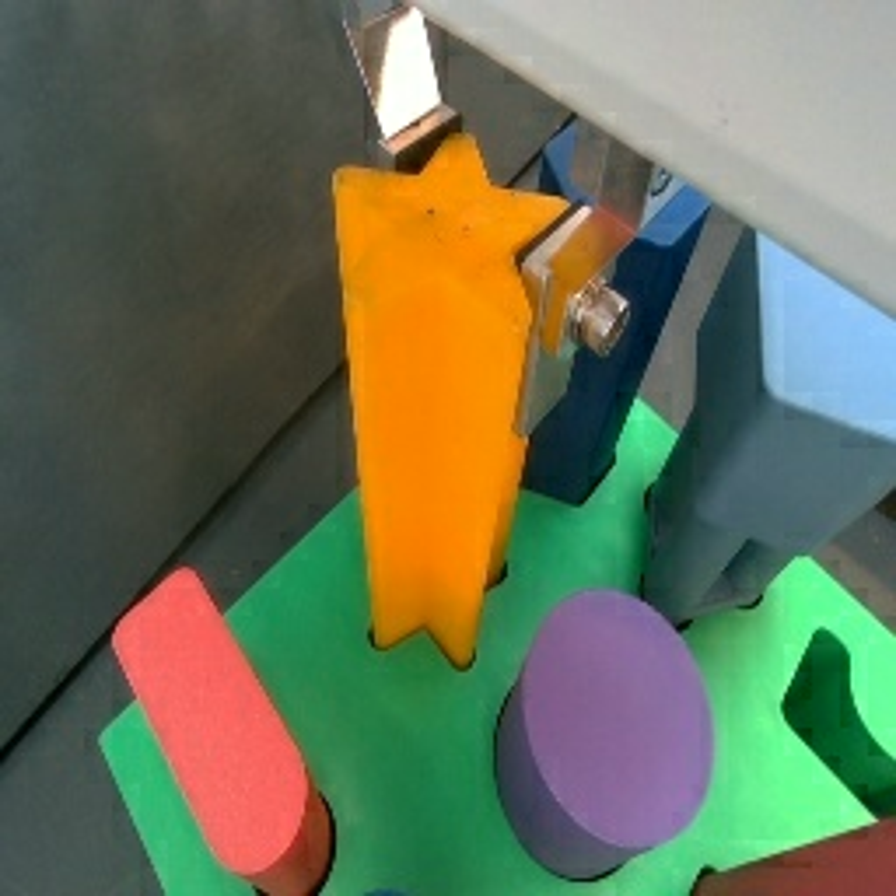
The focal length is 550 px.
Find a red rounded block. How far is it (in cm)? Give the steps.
Position in the image: (211, 719)
Edges: (173, 769), (278, 714)
Apparent span = √((278 - 173)² + (769 - 714)²) = 119 px
Real span ≈ 2.7 cm
Depth = focal length × real span / apparent span = 550 × 2.7 / 119 = 12.5 cm
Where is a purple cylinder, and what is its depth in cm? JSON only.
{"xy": [603, 719], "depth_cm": 13.0}
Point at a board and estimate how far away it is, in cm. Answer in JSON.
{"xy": [719, 845], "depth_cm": 16.6}
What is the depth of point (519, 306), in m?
0.109
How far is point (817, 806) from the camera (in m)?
0.171
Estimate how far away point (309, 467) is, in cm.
28.7
